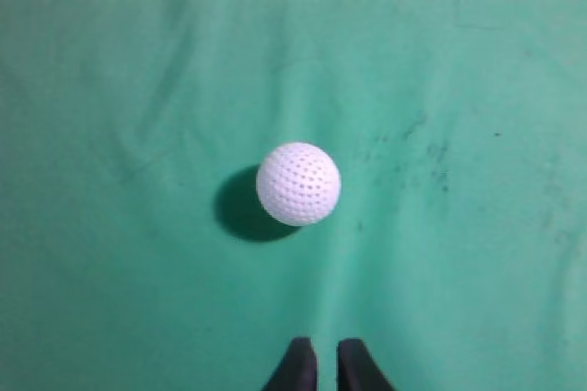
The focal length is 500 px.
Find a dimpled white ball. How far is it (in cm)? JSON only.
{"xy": [299, 177], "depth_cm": 22.4}
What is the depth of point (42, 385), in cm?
23.4
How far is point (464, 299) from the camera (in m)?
0.260
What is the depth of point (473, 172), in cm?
27.3
